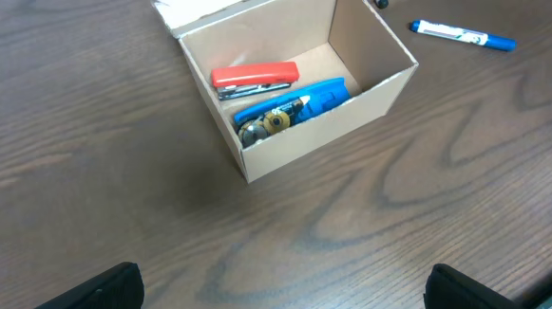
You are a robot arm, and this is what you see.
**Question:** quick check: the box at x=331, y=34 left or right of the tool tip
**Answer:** The answer is right.

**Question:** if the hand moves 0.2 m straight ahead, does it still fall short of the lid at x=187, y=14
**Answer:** yes

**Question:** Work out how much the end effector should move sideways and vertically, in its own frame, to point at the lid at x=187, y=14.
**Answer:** Move 12.6 cm to the left and 8.0 cm up.

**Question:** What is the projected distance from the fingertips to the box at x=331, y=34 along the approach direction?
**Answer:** About 37.0 cm, forward only.

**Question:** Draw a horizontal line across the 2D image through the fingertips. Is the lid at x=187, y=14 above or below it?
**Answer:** The lid at x=187, y=14 appears above the fingertips in the 2D image.

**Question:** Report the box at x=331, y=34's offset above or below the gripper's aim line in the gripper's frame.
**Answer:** The gripper should go 5.6 cm up.

